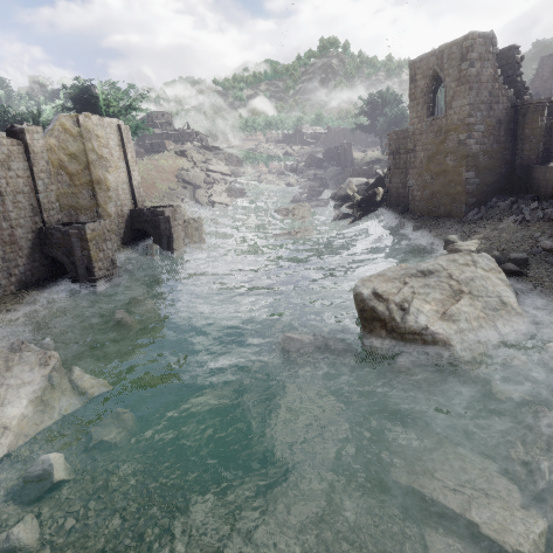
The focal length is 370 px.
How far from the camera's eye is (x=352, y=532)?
27.1 ft

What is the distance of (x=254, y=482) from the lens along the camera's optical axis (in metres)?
9.77

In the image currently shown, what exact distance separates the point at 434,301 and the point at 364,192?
30152mm

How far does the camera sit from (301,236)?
33.0 metres

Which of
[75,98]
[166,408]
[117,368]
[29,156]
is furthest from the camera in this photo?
[75,98]

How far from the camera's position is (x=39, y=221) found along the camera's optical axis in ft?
71.0

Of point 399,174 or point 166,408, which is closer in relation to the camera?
point 166,408

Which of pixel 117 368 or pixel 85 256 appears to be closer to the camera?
pixel 117 368

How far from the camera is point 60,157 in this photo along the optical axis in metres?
23.0

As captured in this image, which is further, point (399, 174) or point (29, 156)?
point (399, 174)

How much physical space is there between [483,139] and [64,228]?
26646 millimetres

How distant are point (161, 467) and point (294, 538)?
4.07m

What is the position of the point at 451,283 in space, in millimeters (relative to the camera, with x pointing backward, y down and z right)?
(-13690, 247, 6429)

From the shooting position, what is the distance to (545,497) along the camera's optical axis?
8.01m

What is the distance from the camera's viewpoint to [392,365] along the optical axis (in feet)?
40.6

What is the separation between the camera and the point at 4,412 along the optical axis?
11.0m

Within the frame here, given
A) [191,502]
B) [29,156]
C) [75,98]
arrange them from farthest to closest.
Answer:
[75,98] > [29,156] > [191,502]

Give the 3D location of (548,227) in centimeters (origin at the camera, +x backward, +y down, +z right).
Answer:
(-1903, -253, 1395)

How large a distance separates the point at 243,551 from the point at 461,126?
84.2ft

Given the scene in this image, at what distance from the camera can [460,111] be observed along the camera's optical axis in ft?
78.6

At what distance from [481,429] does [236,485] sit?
686 cm

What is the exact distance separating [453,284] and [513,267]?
4.92 m

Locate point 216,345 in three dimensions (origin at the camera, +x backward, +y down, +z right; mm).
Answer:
(-16481, 3008, -2610)
